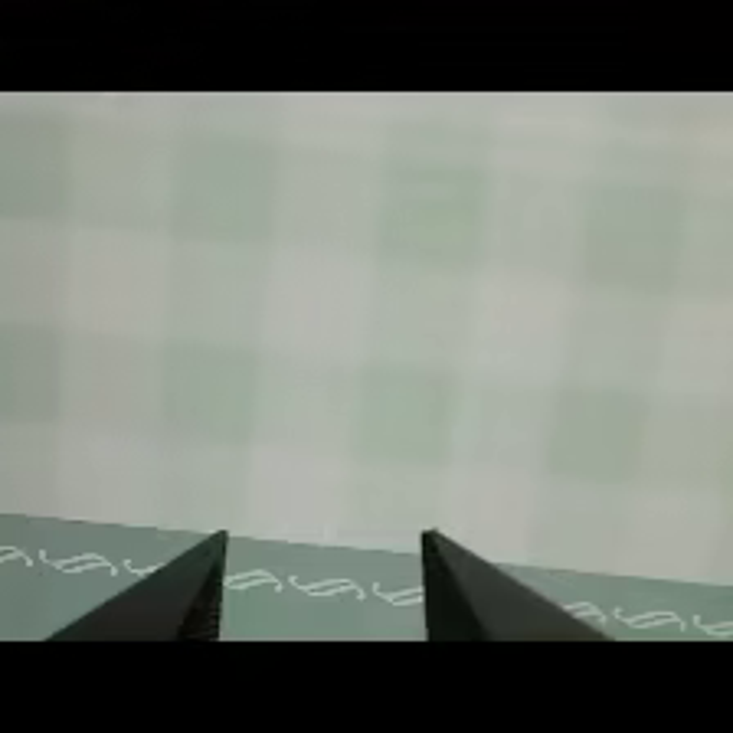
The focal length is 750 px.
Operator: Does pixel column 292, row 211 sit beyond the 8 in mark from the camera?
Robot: Yep.
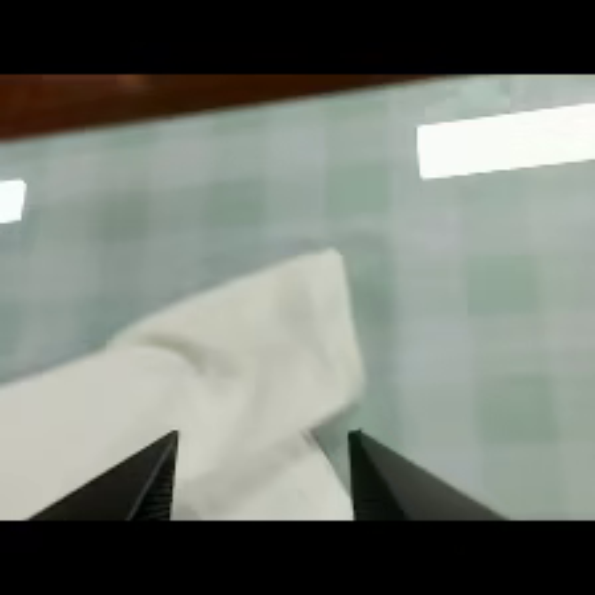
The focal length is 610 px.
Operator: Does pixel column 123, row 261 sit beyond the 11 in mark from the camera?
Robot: Yep.
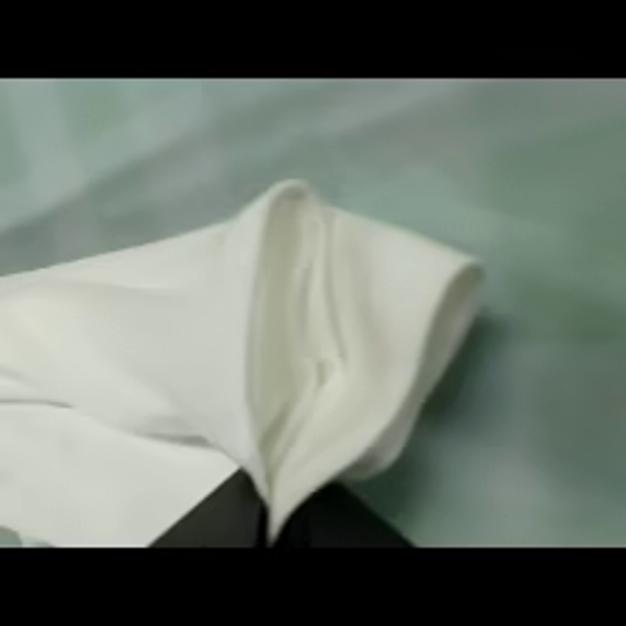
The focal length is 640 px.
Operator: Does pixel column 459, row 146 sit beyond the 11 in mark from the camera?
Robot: Nope.
